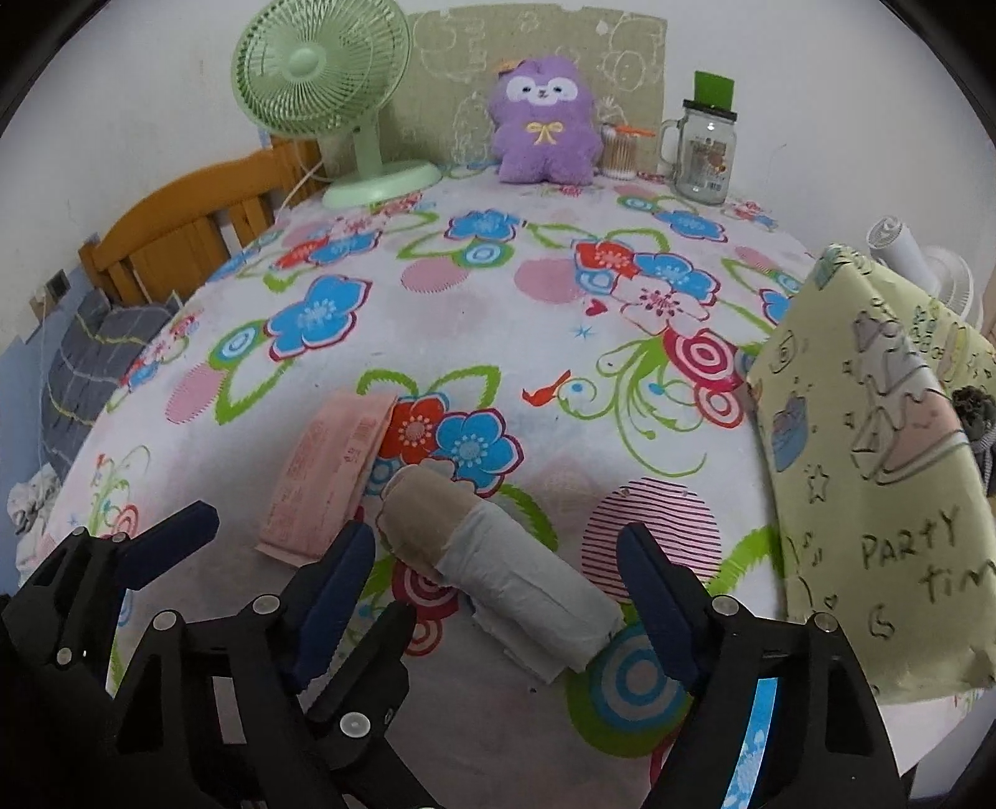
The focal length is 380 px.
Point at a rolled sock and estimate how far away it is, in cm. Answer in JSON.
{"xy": [492, 554], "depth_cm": 11.9}
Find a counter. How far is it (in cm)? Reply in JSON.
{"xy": [498, 349], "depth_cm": 20.4}
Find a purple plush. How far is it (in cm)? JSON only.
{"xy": [542, 125], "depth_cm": 35.1}
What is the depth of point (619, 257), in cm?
26.8
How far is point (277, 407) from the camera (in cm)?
18.9
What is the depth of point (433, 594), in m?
0.13
